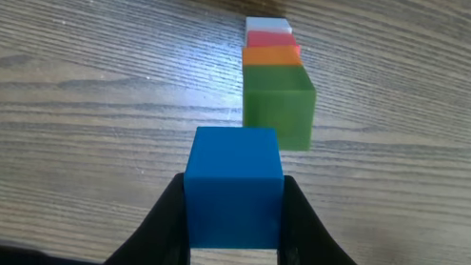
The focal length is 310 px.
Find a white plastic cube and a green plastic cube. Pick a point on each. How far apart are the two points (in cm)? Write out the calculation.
White plastic cube: pixel (268, 24), depth ≈ 18.5 cm
Green plastic cube: pixel (278, 113), depth ≈ 11.3 cm
Gap across the image ≈ 4.9 cm
Depth gap = 18.5 - 11.3 = 7.2 cm
Distance = sqrt(gap across the image^2 + depth gap^2) = sqrt(4.9^2 + 7.2^2) = 8.7 cm
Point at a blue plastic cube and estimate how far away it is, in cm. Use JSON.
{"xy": [233, 164], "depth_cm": 8.5}
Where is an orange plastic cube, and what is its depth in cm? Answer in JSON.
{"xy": [272, 56], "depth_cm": 14.1}
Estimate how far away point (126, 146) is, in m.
0.242
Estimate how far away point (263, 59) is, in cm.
13.7
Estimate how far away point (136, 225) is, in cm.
27.8
